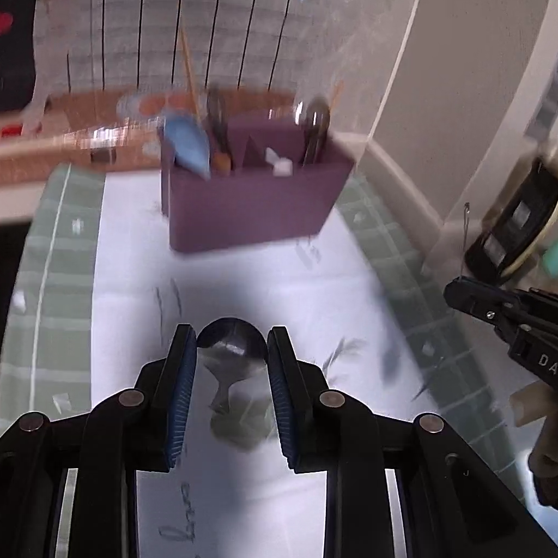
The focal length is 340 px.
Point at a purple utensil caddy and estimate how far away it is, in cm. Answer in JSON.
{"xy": [244, 205], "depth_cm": 30.9}
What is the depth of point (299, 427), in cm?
6.9
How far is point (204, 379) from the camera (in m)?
0.257
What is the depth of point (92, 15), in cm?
27.0
